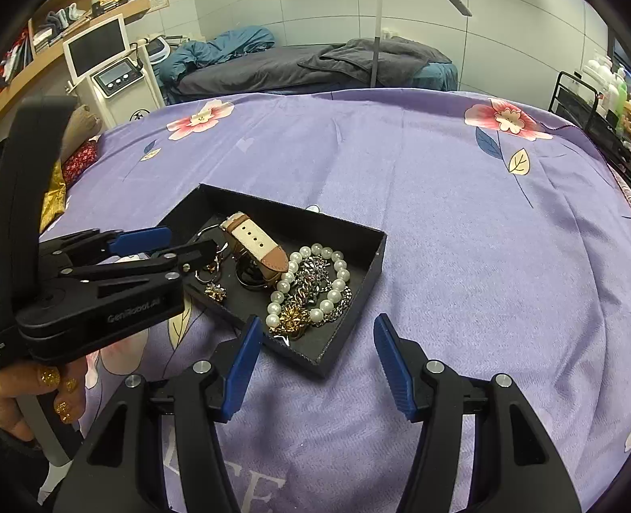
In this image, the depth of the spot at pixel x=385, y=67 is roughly fifty-two centimetres.
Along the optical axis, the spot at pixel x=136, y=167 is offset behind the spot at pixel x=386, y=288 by nineteen centimetres.
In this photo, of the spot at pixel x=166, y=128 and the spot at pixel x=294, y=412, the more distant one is the spot at pixel x=166, y=128.
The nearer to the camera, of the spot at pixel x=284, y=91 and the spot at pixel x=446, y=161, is the spot at pixel x=446, y=161.
